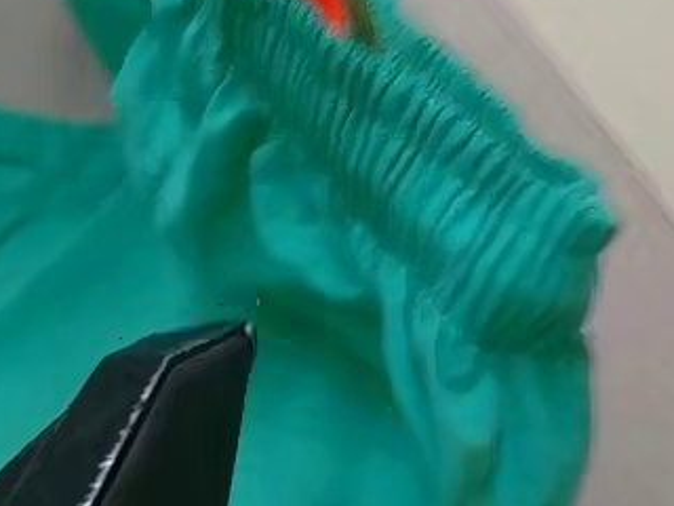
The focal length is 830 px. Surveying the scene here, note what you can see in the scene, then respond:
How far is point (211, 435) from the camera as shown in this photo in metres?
0.085

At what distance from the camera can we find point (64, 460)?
68mm

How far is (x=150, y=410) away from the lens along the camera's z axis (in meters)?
0.073

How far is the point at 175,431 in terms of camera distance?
0.075 metres

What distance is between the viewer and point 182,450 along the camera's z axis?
7.6cm
